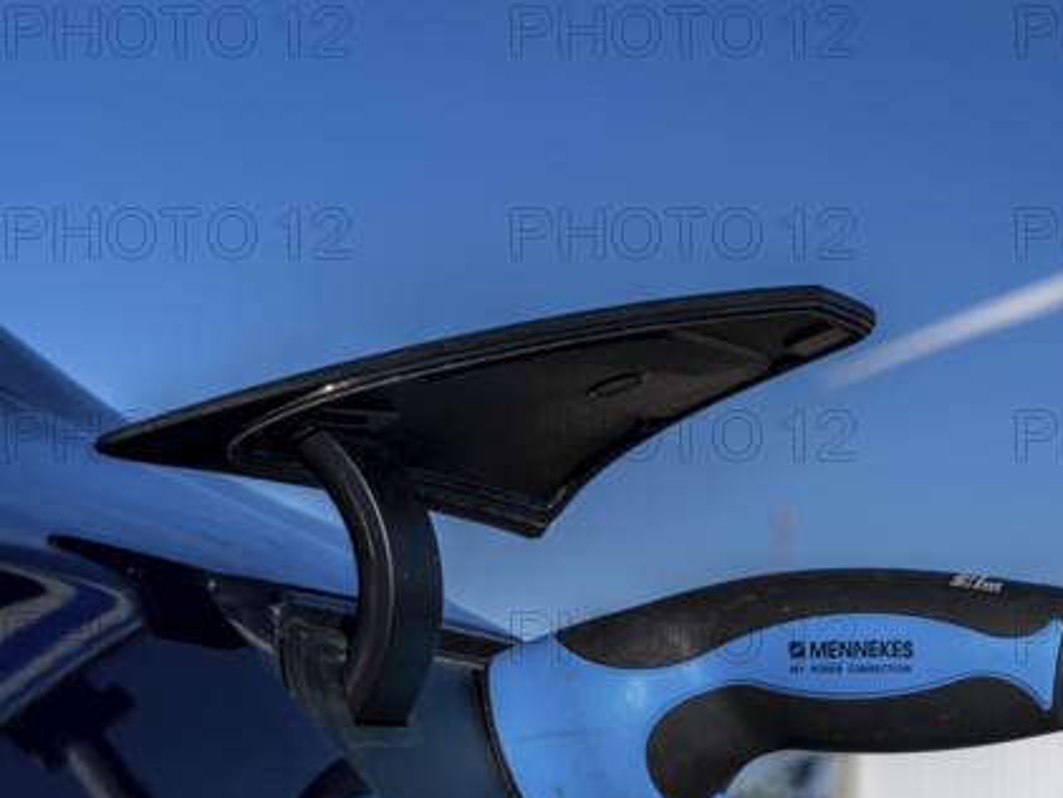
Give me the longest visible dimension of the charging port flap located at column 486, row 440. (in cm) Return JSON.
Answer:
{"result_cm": 21.7}
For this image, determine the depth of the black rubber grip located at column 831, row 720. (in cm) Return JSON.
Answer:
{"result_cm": 97.2}
